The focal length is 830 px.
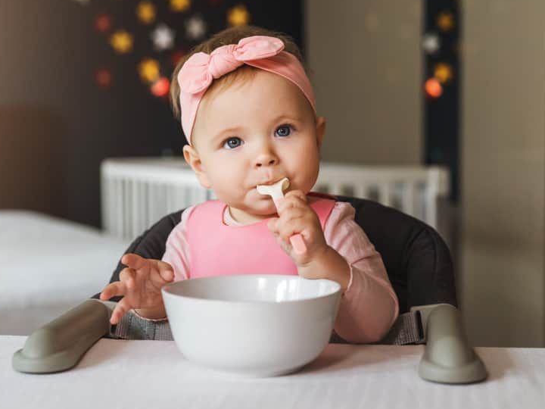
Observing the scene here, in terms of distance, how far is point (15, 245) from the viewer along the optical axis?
1.96 m

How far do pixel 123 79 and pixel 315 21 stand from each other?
3.34 feet

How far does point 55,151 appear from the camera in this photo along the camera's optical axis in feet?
12.0

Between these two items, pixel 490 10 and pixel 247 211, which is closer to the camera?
pixel 247 211

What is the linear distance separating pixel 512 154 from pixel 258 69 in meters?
2.17

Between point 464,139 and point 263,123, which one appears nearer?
point 263,123

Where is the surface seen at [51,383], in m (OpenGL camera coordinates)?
(-0.15, -0.12, -0.55)

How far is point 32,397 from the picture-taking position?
1.70 ft

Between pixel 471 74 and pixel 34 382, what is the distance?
261 centimetres

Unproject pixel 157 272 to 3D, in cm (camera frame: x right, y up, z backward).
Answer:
(-9, -6, -67)

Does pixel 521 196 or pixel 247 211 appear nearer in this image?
pixel 247 211

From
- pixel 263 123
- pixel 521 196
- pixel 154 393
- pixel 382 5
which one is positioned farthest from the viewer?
pixel 382 5

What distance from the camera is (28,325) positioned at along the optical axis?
152 cm

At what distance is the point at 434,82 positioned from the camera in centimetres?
318

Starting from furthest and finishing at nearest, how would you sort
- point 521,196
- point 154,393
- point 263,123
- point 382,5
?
point 382,5 → point 521,196 → point 263,123 → point 154,393

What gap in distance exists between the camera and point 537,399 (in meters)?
0.52

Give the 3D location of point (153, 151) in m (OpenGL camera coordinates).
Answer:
(-0.56, 0.25, -3.84)

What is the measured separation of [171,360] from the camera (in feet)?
1.99

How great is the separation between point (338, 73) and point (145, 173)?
1.48 m

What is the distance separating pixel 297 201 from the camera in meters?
0.61

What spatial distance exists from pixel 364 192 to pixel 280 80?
1.47 meters

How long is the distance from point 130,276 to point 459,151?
2516 mm

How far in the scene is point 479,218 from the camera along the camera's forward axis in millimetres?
2934
